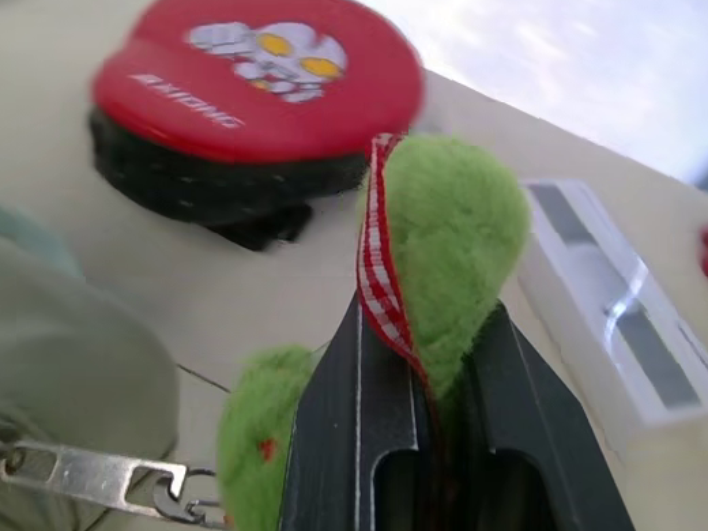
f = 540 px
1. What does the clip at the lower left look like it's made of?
It looks like shiny silver-coloured metal.
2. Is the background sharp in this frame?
No, the items in the background look soft and a bit blurry.
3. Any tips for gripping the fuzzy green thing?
Squeeze gently, it's soft.
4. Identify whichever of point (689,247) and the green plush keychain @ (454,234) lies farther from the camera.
Looks like point (689,247).
